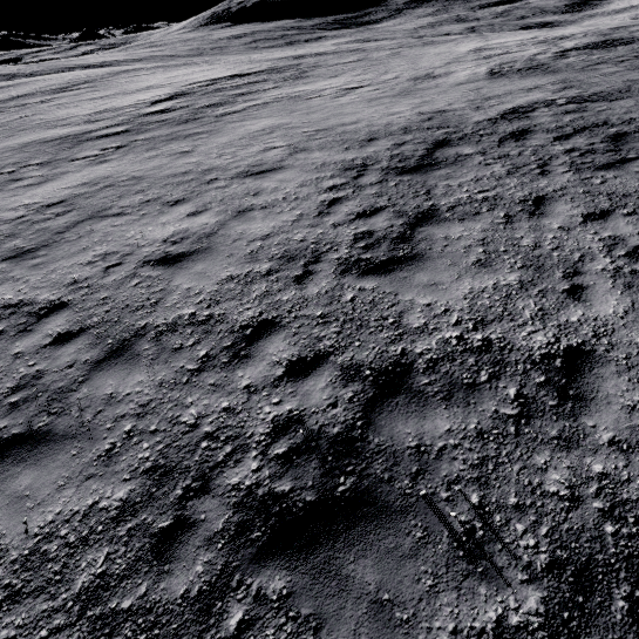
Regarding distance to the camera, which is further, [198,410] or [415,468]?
[198,410]

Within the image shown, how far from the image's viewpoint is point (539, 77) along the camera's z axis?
14.7 meters

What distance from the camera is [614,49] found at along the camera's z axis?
17.7 meters

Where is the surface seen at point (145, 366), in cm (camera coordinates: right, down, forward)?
(-248, 69, 551)

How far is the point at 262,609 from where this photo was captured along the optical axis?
10.4 ft

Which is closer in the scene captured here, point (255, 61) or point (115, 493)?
point (115, 493)

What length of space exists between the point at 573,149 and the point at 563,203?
2861 mm

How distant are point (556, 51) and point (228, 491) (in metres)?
26.0

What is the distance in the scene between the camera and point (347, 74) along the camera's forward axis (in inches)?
860

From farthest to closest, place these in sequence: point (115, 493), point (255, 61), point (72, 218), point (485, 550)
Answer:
point (255, 61), point (72, 218), point (115, 493), point (485, 550)

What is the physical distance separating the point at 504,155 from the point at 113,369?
30.9 ft

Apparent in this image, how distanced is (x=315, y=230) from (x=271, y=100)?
1401cm

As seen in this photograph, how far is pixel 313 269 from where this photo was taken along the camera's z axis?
658 centimetres

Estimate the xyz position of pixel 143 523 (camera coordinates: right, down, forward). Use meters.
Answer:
(-1.80, 2.10, 3.87)

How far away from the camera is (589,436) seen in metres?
3.65

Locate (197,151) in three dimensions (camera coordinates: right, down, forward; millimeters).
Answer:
(-4011, -5533, 12965)

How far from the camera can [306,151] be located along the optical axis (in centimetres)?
1131

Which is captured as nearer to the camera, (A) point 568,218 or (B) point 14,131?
(A) point 568,218

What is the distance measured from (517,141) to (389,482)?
9.57 metres

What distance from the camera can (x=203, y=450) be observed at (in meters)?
4.34

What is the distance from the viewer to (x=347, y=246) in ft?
22.8

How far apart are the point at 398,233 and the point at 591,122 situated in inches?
288

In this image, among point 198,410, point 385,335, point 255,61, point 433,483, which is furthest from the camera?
point 255,61
